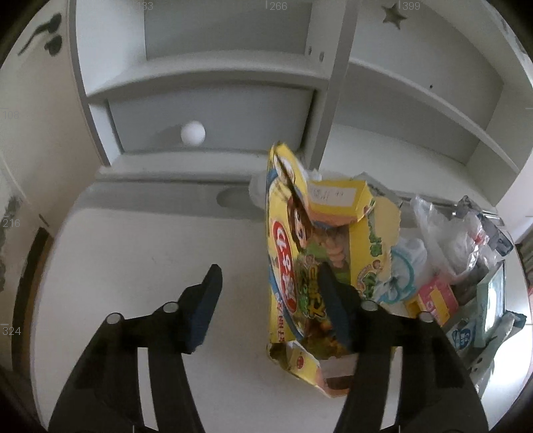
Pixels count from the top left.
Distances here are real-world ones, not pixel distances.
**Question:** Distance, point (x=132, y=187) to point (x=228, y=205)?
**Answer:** 0.120 meters

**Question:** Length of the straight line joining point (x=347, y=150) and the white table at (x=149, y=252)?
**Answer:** 0.287 meters

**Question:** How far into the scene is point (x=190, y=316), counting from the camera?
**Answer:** 0.073 meters

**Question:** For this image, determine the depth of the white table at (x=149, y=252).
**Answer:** 0.158 meters

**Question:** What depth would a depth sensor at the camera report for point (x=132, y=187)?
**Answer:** 0.200 meters

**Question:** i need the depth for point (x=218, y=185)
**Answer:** 0.209 meters

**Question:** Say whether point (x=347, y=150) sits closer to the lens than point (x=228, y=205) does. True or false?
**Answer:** False

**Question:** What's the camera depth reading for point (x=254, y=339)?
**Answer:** 0.126 meters

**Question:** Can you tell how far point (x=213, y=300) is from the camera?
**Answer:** 0.097 meters

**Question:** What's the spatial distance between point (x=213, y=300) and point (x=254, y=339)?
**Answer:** 0.056 meters

